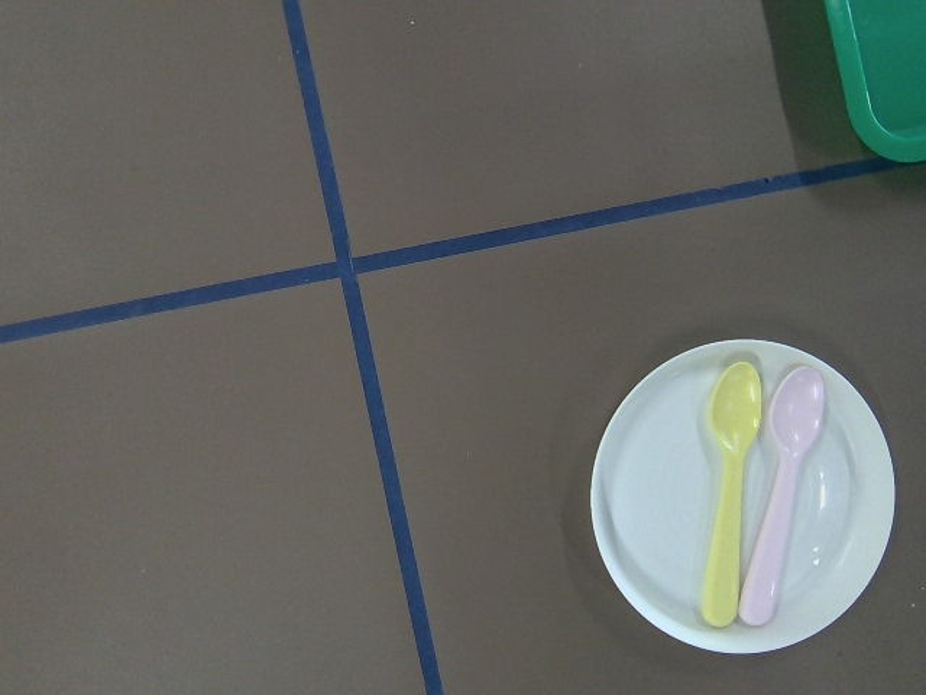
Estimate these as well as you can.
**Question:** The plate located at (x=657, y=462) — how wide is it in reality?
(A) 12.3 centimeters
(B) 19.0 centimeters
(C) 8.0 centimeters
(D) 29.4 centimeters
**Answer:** (B)

